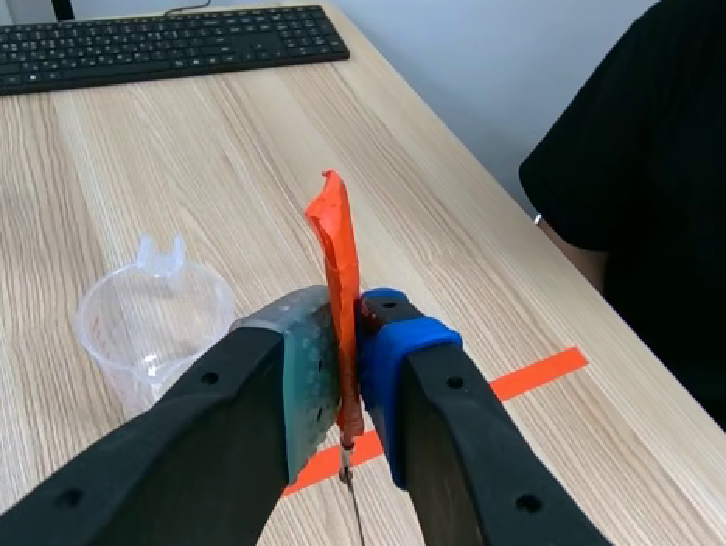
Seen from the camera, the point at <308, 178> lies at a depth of 0.636m.
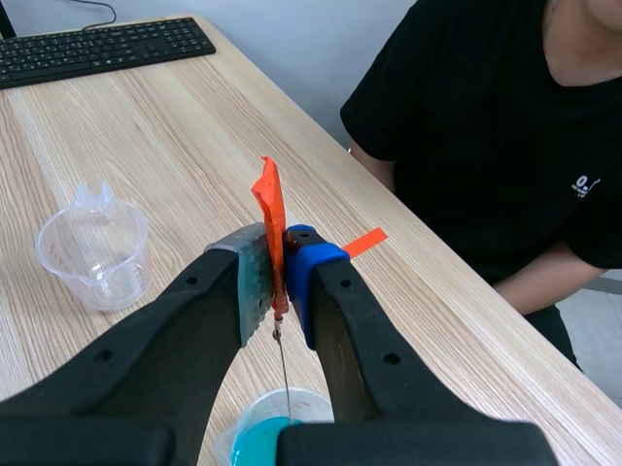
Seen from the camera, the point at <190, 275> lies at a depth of 0.091m.
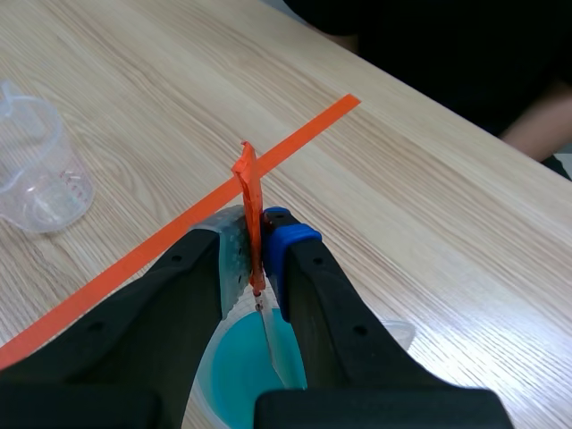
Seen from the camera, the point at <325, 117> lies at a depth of 0.395m.
